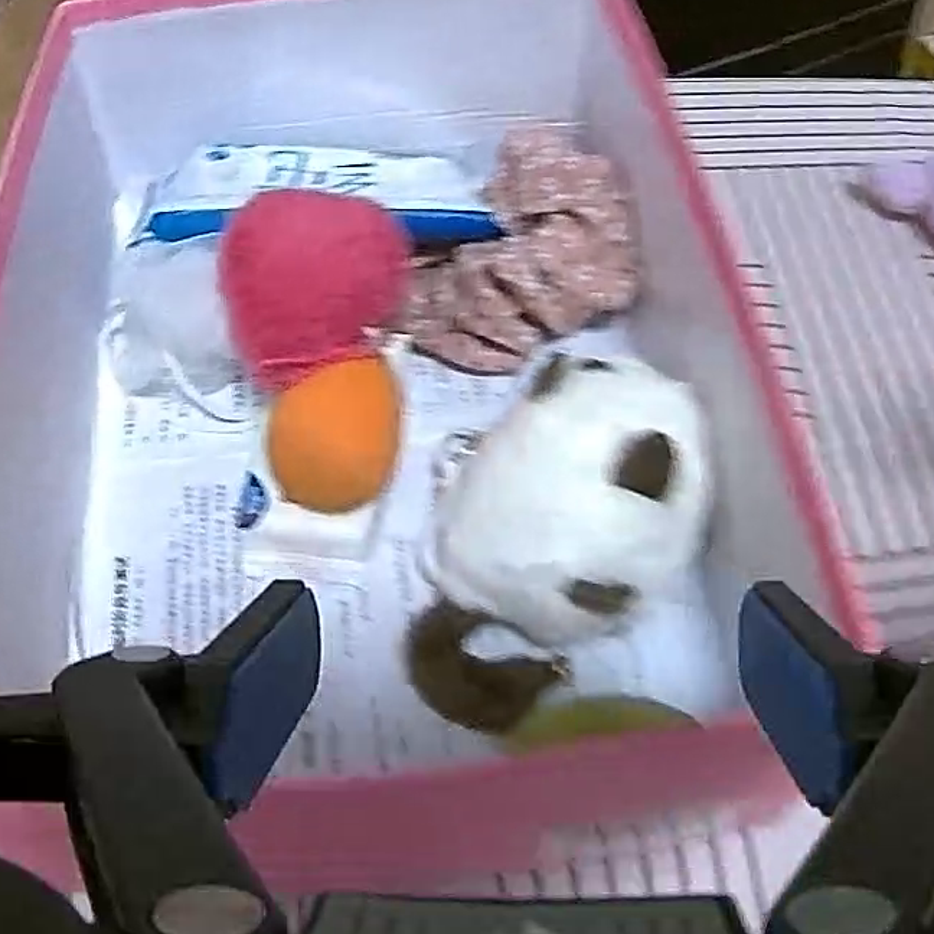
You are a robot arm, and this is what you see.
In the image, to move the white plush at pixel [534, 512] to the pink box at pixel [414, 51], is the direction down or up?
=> up
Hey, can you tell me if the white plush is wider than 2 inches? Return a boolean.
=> true
